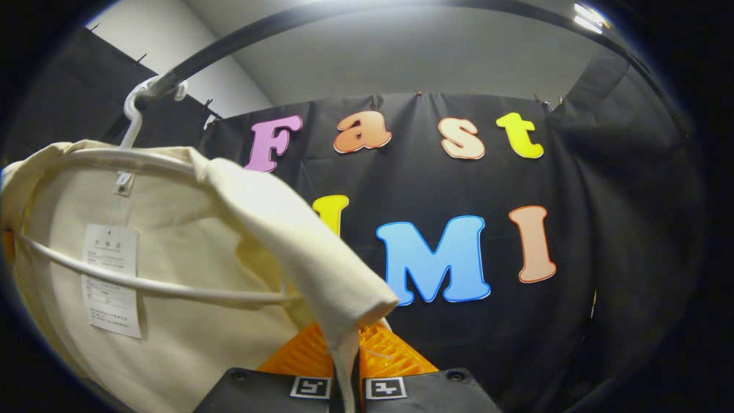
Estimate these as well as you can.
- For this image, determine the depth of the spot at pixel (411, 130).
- 34.4 inches.
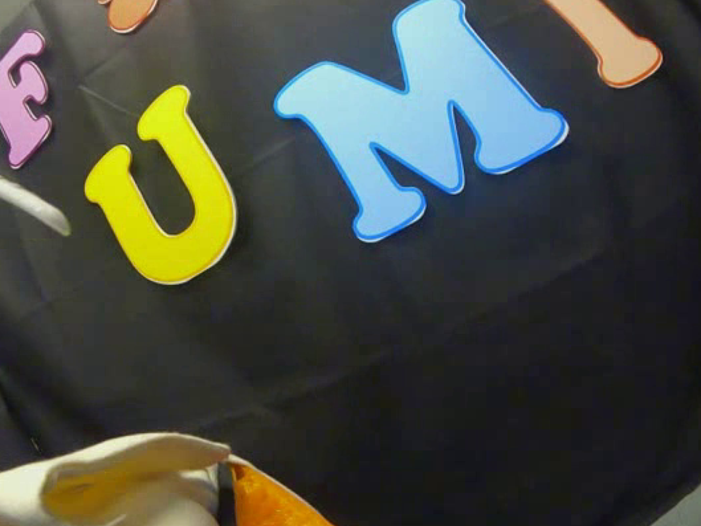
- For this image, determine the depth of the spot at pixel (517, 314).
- 21.3 inches.
